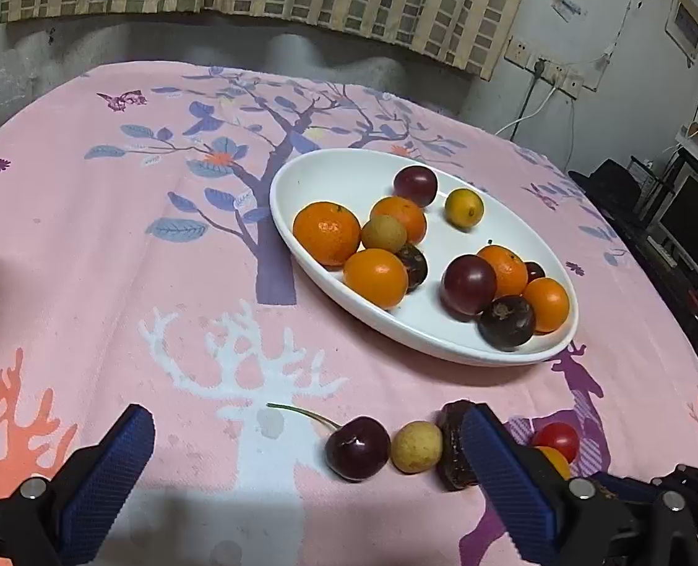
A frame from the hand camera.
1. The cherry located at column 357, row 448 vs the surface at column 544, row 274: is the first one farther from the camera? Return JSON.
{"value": false}
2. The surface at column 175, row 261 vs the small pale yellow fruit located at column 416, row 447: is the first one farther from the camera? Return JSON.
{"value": true}
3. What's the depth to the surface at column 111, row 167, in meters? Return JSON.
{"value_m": 0.268}
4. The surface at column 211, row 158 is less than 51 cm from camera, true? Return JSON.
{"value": true}
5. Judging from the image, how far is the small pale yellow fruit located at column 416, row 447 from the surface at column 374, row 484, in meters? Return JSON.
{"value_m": 0.026}
